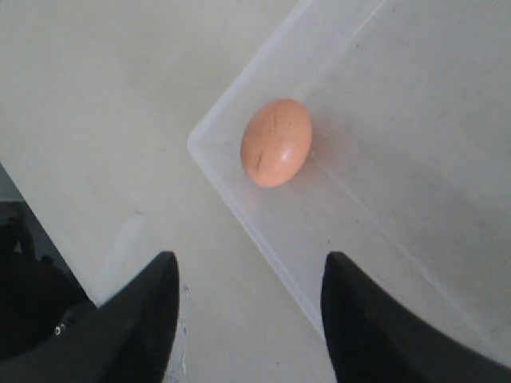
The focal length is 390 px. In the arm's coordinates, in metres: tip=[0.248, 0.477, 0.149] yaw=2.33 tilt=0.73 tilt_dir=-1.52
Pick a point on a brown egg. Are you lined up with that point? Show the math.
Brown egg: at (275, 144)
Where the gripper would land, going straight down: (379, 248)
Error right in the image ≈ -0.045 m
Error up in the image ≈ 0.060 m
Image right, in the arm's axes = (cos(yaw), sin(yaw)) = (cos(2.33), sin(2.33)) = (-0.688, 0.725)
Image up, in the arm's axes = (-sin(yaw), cos(yaw)) = (-0.725, -0.688)
Move = error right × image right + error up × image up = -0.045 × (-0.688, 0.725) + 0.060 × (-0.725, -0.688) = (-0.013, -0.074) m
Goal = tip + move = (0.248, 0.477) + (-0.013, -0.074) = (0.235, 0.403) m
Length of the move = √((-0.013)² + (-0.074)²) = 0.075 m
Lined up (within 0.02 m)? 0.075 ≥ 0.02, so no
